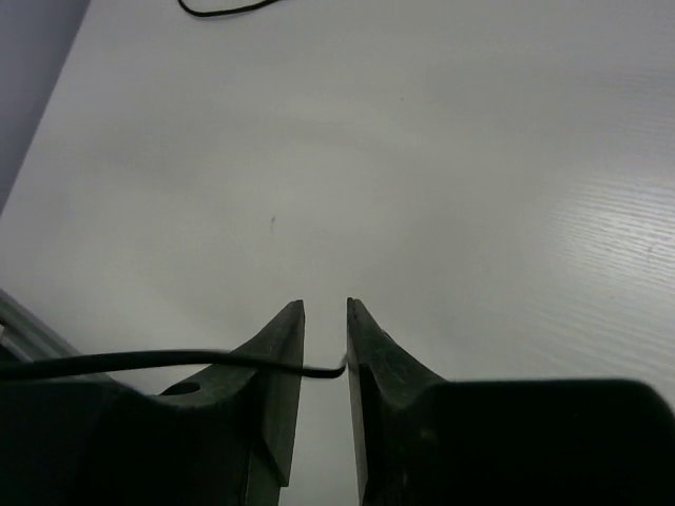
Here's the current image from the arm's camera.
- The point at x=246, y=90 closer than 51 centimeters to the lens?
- yes
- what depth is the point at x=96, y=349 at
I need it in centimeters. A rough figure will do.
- 40 centimeters
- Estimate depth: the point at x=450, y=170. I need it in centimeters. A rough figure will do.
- 28 centimeters
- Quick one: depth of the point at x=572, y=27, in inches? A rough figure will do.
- 10 inches
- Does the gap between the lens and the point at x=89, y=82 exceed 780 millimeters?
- no
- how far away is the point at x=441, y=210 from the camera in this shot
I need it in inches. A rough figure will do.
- 11 inches
